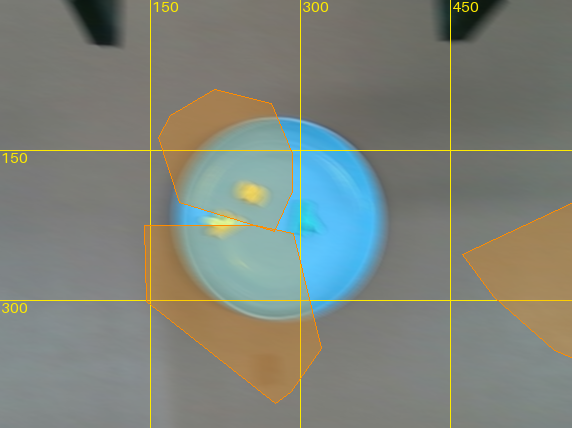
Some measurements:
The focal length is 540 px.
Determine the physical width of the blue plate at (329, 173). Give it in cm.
~19.7 cm
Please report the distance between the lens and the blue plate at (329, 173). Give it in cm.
~54.1 cm
